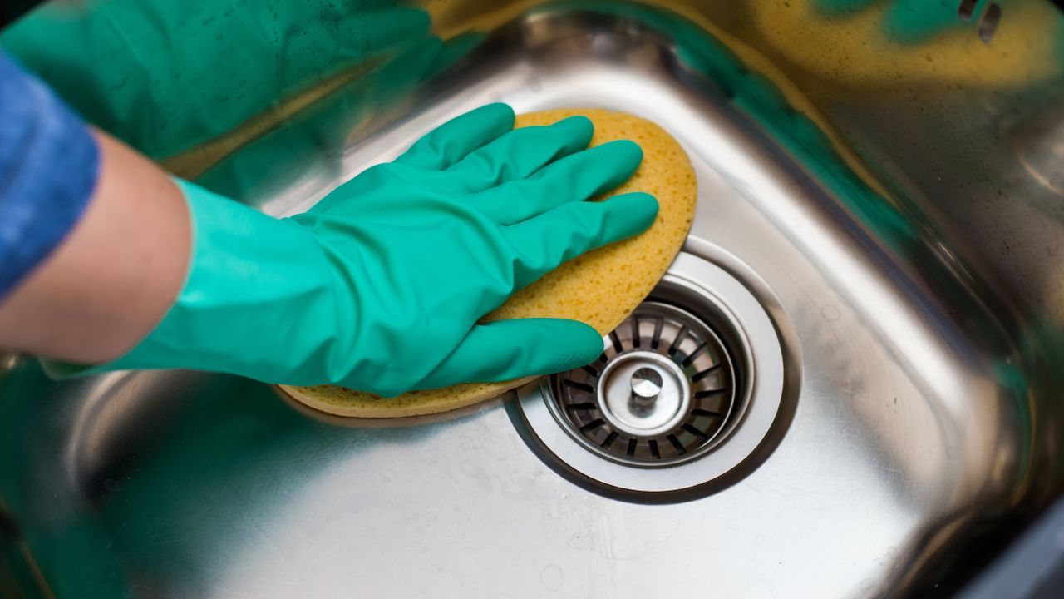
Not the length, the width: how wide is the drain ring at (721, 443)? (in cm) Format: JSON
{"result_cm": 9.9}

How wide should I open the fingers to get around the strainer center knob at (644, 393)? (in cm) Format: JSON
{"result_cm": 3.8}

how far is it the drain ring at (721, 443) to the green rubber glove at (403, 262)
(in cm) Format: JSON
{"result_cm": 13.9}

